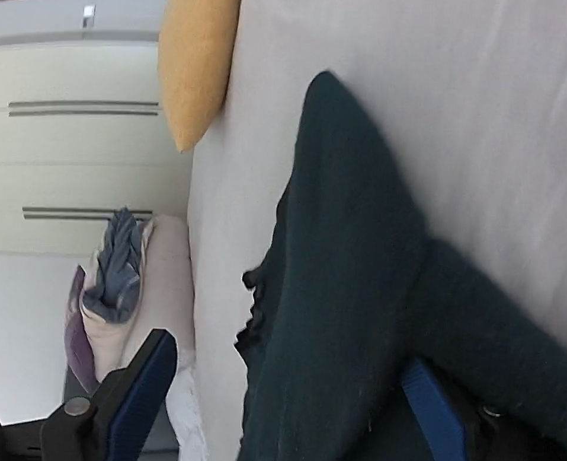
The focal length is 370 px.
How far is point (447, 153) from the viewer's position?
0.120 meters

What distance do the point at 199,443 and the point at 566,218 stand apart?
1.311m

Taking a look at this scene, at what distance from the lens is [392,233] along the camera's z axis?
0.467 ft

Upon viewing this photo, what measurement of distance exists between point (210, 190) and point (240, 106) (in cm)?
35.6

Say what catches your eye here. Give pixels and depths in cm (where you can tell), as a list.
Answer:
- sweater (341,274)
- bed (548,61): 7.4 cm

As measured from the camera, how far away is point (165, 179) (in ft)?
7.566

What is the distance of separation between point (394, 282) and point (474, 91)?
0.252 feet

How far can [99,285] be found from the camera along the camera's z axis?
1.216m

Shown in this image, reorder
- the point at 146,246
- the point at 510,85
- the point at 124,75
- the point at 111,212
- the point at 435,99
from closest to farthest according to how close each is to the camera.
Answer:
the point at 510,85 < the point at 435,99 < the point at 146,246 < the point at 124,75 < the point at 111,212

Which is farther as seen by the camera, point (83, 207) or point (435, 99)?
point (83, 207)

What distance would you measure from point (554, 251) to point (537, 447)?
51 millimetres

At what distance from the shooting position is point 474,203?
10.8 cm

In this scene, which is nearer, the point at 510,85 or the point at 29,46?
the point at 510,85

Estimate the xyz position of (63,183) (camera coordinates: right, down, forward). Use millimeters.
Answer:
(-1472, -322, 2111)

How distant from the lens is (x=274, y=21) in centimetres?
33.7

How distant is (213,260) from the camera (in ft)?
2.421

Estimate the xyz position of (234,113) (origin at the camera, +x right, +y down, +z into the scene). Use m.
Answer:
(-0.077, -0.185, 0.554)

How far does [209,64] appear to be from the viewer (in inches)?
22.52
